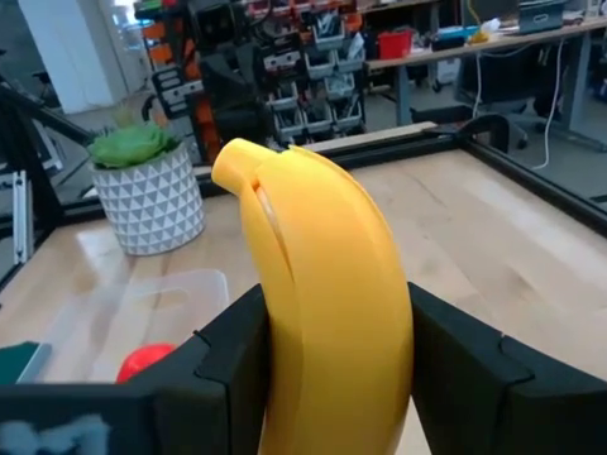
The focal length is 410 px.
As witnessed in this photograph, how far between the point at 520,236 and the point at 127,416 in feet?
1.63

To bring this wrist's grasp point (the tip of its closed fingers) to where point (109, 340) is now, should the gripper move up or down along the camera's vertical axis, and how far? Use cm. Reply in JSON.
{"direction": "down", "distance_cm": 9.6}

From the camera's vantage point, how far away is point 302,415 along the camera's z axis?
0.08 meters

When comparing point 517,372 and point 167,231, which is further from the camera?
point 167,231

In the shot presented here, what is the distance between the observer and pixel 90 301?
48.0 centimetres

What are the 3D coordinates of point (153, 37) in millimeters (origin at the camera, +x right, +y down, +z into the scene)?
(-939, -1192, 2543)

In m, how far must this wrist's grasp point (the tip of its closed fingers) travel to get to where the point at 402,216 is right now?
0.45

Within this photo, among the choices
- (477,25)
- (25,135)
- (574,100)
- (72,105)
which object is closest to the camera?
(25,135)

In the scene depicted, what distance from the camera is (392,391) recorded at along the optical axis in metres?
0.08

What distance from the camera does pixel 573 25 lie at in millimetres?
2322

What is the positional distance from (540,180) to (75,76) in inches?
196.29

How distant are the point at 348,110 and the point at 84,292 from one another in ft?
6.63

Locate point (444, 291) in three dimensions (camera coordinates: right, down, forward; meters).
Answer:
(0.137, 0.062, 0.402)

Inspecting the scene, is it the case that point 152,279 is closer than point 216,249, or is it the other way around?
point 152,279

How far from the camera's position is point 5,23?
13.890 feet

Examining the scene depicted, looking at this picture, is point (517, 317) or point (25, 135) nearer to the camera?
point (517, 317)

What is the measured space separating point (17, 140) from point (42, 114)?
60 millimetres

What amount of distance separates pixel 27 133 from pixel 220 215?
0.33 meters

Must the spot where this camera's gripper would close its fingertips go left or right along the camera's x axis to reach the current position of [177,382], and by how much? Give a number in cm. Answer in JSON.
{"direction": "left", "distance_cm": 2.6}

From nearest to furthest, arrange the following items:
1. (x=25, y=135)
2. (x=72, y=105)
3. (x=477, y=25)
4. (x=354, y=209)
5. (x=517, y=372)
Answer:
(x=517, y=372)
(x=354, y=209)
(x=25, y=135)
(x=477, y=25)
(x=72, y=105)

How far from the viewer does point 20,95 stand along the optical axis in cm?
60.0

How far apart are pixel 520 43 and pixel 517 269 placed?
234.3 centimetres

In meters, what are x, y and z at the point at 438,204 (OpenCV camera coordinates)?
(0.182, -0.031, 0.557)

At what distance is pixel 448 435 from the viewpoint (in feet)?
0.25

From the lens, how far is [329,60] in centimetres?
216.0

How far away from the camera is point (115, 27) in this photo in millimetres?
4225

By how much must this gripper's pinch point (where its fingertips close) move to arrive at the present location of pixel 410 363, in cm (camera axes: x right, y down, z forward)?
(1.4, 0.8, -2.5)
